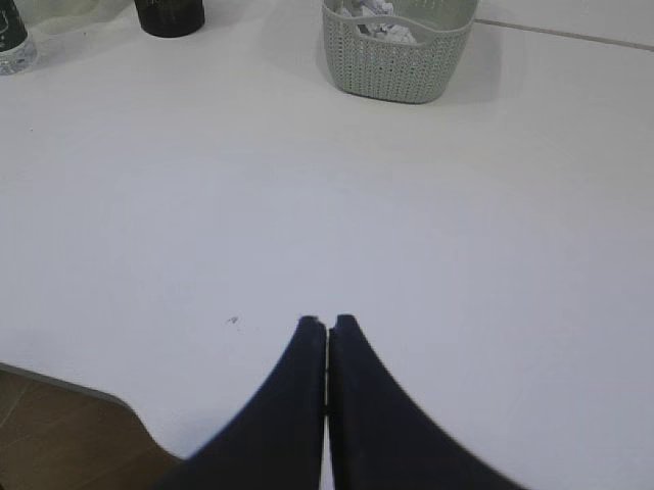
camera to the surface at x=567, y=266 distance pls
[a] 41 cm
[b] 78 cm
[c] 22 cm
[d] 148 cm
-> a
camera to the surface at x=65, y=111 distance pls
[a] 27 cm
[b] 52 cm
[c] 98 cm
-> b
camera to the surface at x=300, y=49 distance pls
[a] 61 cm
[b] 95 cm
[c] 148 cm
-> a
